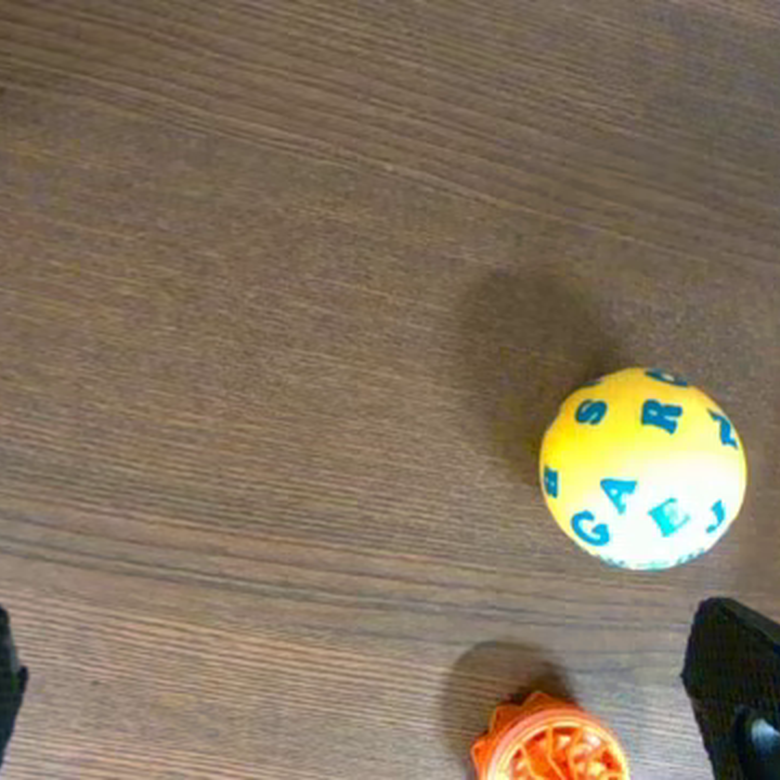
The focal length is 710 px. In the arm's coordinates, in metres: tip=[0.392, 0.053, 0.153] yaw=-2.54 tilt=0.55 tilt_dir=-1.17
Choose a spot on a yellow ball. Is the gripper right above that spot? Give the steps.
Yellow ball: pixel (644, 462)
Where the gripper would land: (303, 521)
Gap right in the image ≈ 0.100 m
Gap up in the image ≈ 0.024 m
Image right, in the arm's axes = (cos(yaw), sin(yaw)) = (cos(-2.54), sin(-2.54)) = (-0.824, -0.566)
Image up, in the arm's axes = (-sin(yaw), cos(yaw)) = (0.566, -0.824)
Move = gap right * image right + gap up * image up = 0.100 * (-0.824, -0.566) + 0.024 * (0.566, -0.824) = (-0.069, -0.076) m
Goal = tip + move = (0.392, 0.053) + (-0.069, -0.076) = (0.323, -0.023) m
Distance to move = sqrt((-0.069)^2 + (-0.076)^2) = 0.103 m
Lined up (within 0.02 m)? 0.103 >= 0.02, so no
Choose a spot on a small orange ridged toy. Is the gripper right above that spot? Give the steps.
Small orange ridged toy: pixel (547, 744)
Where the gripper would land: (303, 521)
Gap right in the image ≈ 0.084 m
Gap up in the image ≈ -0.075 m
Image right, in the arm's axes = (cos(yaw), sin(yaw)) = (cos(-2.54), sin(-2.54)) = (-0.824, -0.566)
Image up, in the arm's axes = (-sin(yaw), cos(yaw)) = (0.566, -0.824)
Move = gap right * image right + gap up * image up = 0.084 * (-0.824, -0.566) + (-0.075) * (0.566, -0.824) = (-0.112, 0.014) m
Goal = tip + move = (0.392, 0.053) + (-0.112, 0.014) = (0.280, 0.067) m
Distance to move = sqrt((-0.112)^2 + 0.014^2) = 0.113 m
Lined up (within 0.02 m)? 0.113 >= 0.02, so no
